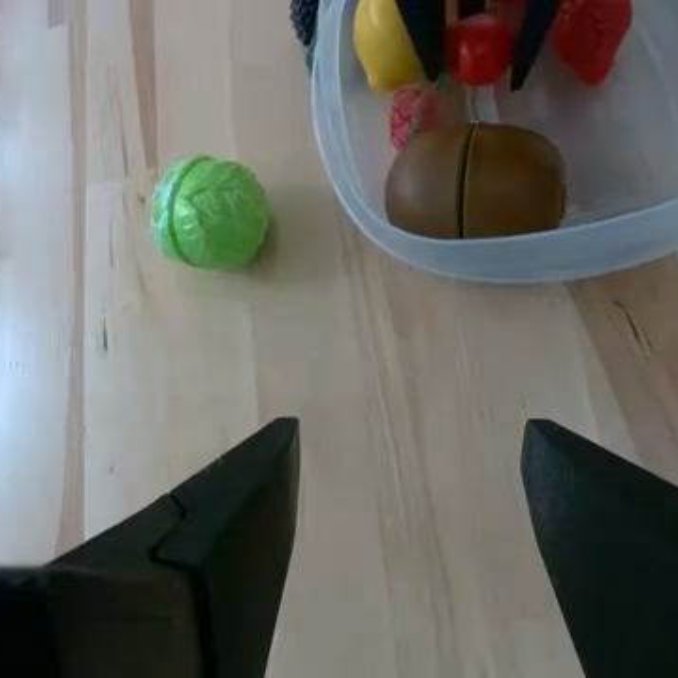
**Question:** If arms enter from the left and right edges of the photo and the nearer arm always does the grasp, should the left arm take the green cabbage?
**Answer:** Yes

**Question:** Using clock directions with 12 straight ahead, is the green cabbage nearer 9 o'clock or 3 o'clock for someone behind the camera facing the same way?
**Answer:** 9 o'clock

